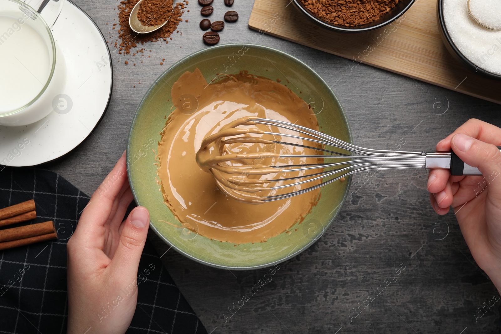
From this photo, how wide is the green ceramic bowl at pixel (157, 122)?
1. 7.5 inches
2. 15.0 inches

1

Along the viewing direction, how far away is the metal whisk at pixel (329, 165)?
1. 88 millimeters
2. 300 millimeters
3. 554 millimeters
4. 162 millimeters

2

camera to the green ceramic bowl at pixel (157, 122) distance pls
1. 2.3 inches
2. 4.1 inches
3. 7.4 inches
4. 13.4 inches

4

